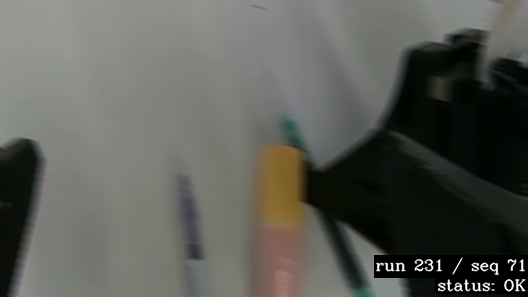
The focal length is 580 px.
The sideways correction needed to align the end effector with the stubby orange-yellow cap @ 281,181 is 0.040 m right.
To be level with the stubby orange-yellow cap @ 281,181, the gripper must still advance 0.077 m.
